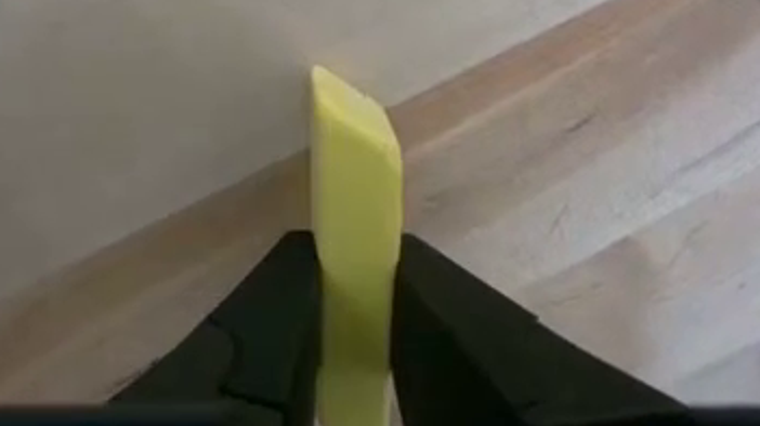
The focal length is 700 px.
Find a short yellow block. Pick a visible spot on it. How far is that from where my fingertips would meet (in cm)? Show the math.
Where the fingertips would meet: at (351, 263), depth: about 11.0 cm
Short yellow block: at (356, 251), depth: about 9.2 cm
Forward = object depth - fingertip depth = 9.2 - 11.0 = -1.8 cm
Right of the fingertips: about -0.1 cm
Down from the fingertips: about -0.4 cm
Total distance = sqrt(forward^2 + right^2 + down^2) = sqrt((-1.8)^2 + (-0.1)^2 + (-0.4)^2) = 1.8 cm
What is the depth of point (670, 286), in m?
0.15
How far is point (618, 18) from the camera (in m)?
0.12
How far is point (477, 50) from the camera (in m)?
0.12
